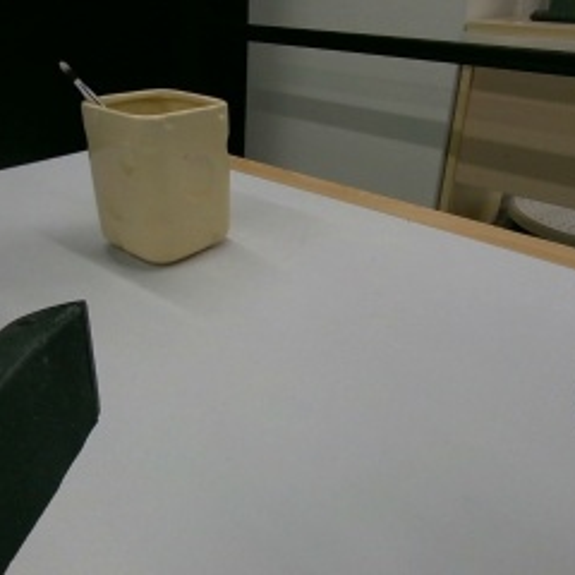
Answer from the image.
What's the minimum gripper opening that fits around the cup at (156, 173), in centimeters? Round it. Digits only. 10
